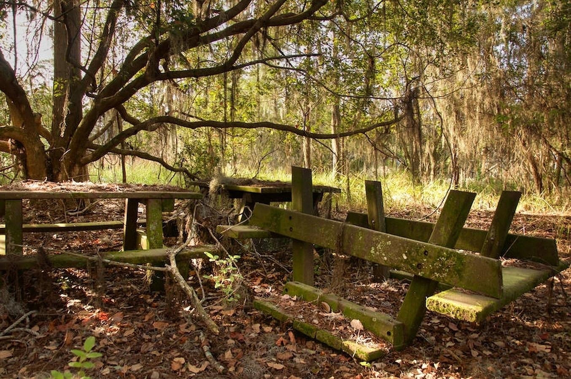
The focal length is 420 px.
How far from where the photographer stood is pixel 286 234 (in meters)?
4.39

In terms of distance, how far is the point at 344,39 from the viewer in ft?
31.7

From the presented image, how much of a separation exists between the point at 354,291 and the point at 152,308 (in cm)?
221

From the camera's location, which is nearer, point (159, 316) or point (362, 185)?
point (159, 316)

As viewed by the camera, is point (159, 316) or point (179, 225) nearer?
point (159, 316)

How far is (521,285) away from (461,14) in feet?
27.0

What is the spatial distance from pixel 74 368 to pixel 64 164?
19.4 feet

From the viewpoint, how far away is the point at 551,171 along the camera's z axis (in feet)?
41.3

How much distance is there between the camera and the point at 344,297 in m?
4.62

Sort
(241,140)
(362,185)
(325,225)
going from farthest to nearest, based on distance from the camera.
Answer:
(241,140) → (362,185) → (325,225)

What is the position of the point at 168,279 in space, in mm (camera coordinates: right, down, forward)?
(-1122, 864, 4039)

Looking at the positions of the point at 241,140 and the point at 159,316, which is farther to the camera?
the point at 241,140

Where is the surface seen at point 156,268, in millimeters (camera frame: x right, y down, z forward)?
(-1178, 727, 3867)

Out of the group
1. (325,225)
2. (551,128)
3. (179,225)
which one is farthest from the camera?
(551,128)

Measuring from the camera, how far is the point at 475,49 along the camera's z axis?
12195 millimetres

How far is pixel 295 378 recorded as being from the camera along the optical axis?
307 centimetres

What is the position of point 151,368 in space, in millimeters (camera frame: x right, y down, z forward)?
(-1000, 1337, 3158)

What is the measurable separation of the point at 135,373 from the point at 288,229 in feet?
6.41

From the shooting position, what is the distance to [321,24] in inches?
380

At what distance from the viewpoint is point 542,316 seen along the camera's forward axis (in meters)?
4.30

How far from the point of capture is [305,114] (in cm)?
884

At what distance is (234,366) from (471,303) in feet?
5.83

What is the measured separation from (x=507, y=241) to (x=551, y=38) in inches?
344
